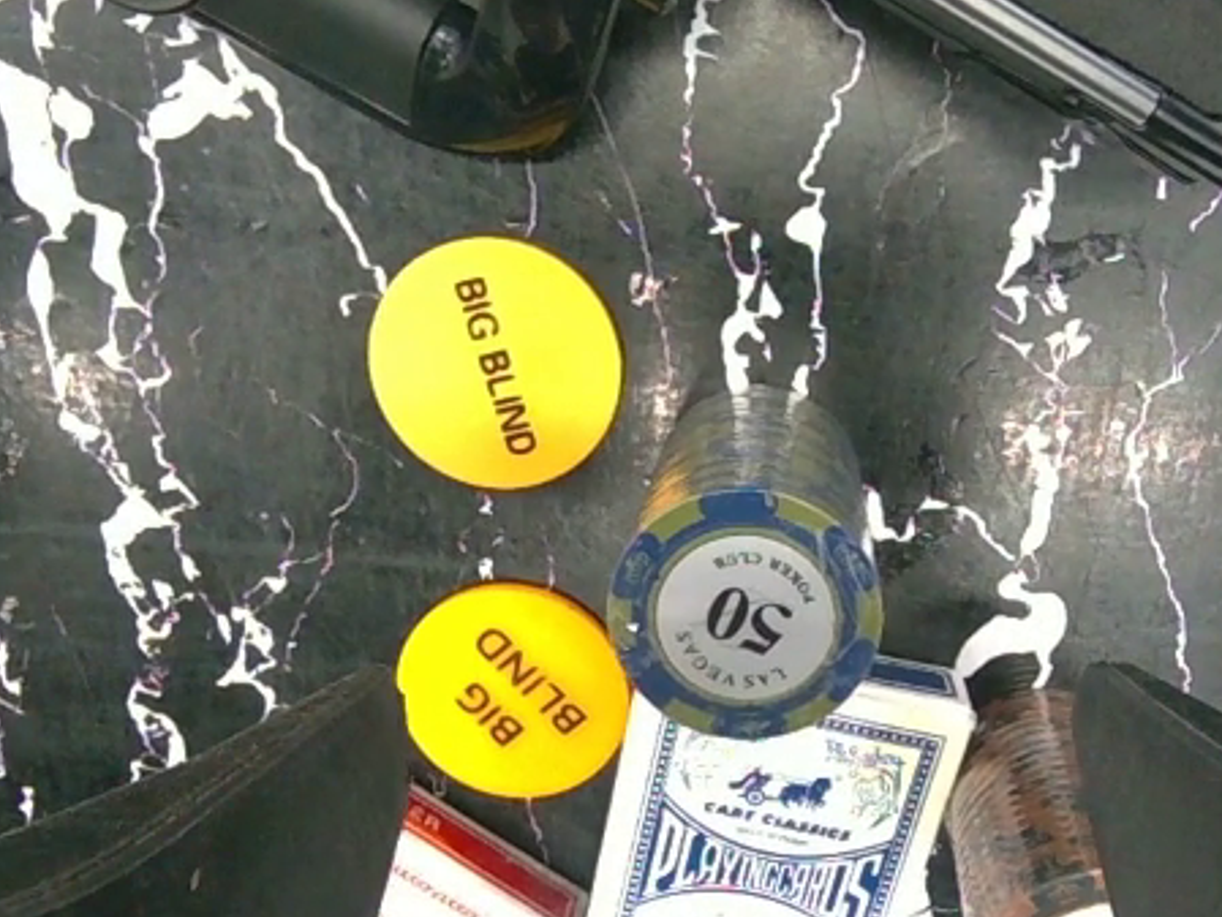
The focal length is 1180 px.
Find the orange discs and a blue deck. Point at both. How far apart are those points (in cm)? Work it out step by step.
Orange discs: pixel (491, 363), depth ≈ 22.3 cm
Blue deck: pixel (779, 866), depth ≈ 24.2 cm
Offset in the image plane ≈ 11.5 cm
Depth offset = 24.2 − 22.3 = 1.9 cm
Total distance = √(offset in the image plane² + depth offset²) = √(11.5² + 1.9²) = 11.7 cm
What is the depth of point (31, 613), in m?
0.249
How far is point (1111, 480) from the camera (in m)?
0.231
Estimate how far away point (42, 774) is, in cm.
26.3
